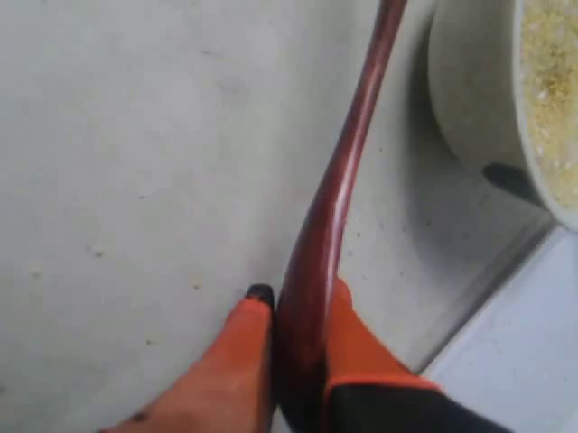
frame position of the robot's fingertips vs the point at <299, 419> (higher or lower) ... higher
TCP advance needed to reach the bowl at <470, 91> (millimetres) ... 38
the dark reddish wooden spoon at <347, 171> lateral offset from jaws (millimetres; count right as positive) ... 11
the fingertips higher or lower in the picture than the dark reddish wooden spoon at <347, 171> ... lower
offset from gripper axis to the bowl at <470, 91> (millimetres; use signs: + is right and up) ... 55, 56
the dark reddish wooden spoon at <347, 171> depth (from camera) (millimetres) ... 97
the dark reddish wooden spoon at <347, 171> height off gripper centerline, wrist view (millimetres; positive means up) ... 45
